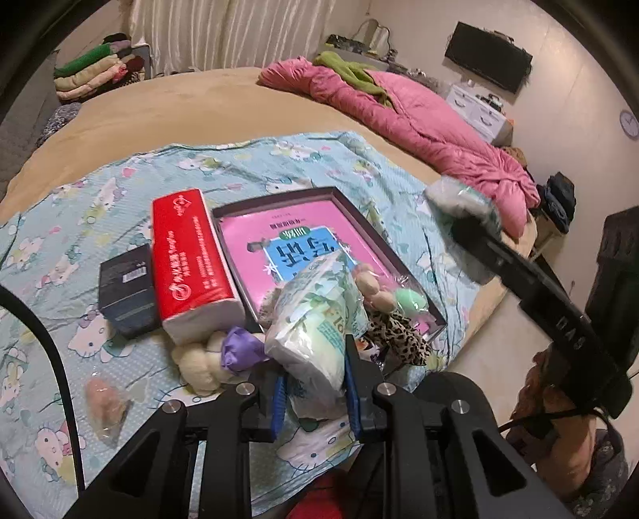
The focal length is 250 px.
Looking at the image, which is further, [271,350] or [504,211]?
[504,211]

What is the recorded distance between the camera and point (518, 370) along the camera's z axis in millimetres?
895

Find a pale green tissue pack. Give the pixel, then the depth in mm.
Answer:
(316, 323), 93 mm

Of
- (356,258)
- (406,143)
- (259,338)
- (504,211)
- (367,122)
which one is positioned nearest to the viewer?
(259,338)

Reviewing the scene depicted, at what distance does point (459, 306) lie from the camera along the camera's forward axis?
36.7 cm

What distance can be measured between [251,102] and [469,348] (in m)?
1.33

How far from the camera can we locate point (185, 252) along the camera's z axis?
0.698 ft

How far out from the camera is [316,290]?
105mm

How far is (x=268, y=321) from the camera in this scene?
227 mm

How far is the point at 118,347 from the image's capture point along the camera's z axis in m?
0.21

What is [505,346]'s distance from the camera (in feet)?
3.11

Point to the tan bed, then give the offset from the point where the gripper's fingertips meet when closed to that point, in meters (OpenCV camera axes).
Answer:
[180, 104], offset (-0.495, -0.668, 0.484)

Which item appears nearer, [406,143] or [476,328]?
[476,328]

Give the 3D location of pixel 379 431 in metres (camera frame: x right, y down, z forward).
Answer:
(0.019, 0.047, 0.064)

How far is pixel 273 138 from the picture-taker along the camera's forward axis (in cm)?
53.6

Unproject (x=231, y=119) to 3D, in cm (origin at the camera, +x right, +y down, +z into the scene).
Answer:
(-25.4, -47.2, 57.9)

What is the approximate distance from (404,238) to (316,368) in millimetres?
393

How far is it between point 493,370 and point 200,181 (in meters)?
1.28

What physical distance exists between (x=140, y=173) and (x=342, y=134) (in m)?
0.54
